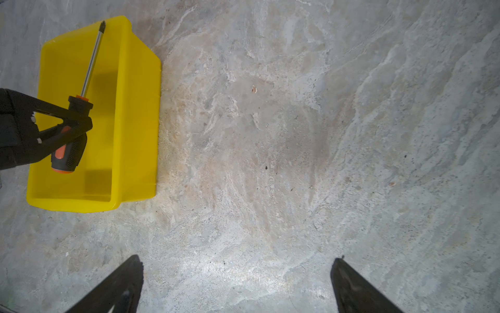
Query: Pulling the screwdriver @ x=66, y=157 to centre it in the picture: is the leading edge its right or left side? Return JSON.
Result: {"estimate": "right"}
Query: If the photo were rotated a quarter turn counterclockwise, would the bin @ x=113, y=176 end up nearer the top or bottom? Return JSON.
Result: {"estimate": "bottom"}
